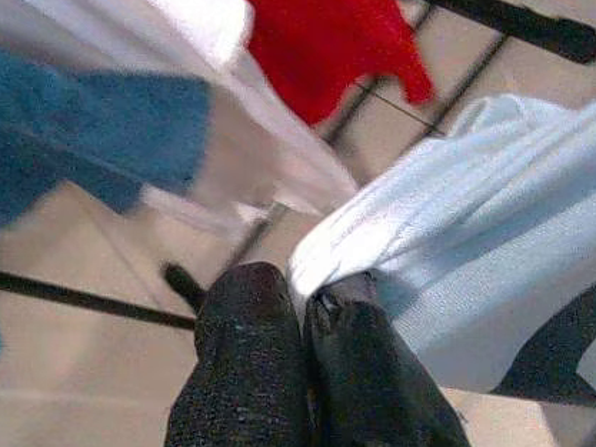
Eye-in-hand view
Input: The point at column 445, row 322 is it farther from camera than the point at column 106, row 163? Yes or no?
Output: no
Input: how far away is the point at column 456, row 237 from the camera in this shot
Answer in cm. Leave out the unit.
Output: 10.1
Input: What is the depth value of the point at column 266, row 304, in cm? Leave out the unit.
Output: 7.5
Input: Of the point at column 590, row 17 and the point at column 5, row 9, which has the smaller depth?
Output: point at column 5, row 9
